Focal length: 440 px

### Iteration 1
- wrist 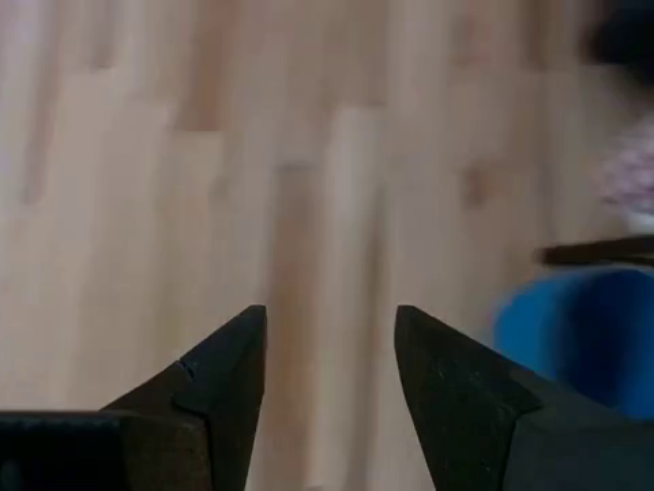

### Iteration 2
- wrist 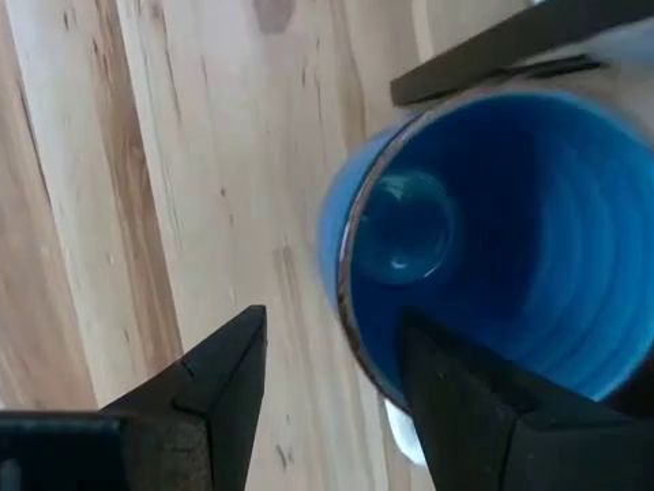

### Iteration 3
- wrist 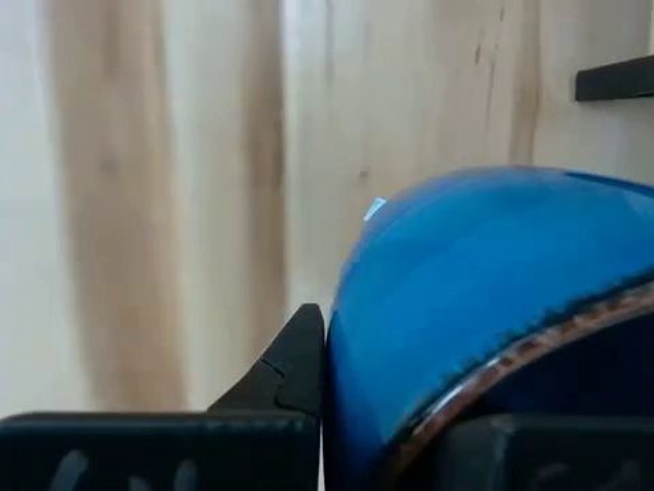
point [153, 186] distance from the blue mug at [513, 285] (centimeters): 14.1
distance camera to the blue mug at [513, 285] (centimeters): 6.6
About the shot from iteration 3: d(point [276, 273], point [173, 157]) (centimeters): 6.0
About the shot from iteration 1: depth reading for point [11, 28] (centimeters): 33.3
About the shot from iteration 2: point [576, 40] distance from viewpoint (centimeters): 9.6
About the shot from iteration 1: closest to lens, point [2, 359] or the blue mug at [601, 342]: blue mug at [601, 342]
